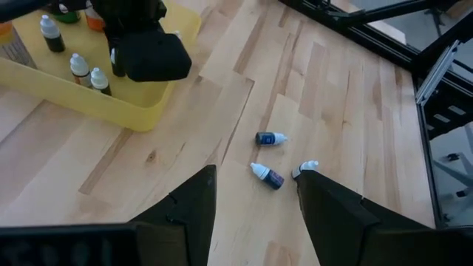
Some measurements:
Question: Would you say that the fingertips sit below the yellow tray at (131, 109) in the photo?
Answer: Yes.

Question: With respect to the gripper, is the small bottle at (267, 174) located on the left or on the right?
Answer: Right.

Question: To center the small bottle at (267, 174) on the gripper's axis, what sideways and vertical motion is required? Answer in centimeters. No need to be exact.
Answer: 3 centimeters to the right / 10 centimeters down.

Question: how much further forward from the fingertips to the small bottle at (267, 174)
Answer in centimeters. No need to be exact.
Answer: About 18 centimeters.

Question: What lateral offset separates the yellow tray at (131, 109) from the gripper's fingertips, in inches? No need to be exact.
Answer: 5 inches to the left.

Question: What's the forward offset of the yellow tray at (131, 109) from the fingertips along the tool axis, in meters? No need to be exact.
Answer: About 0.15 meters.

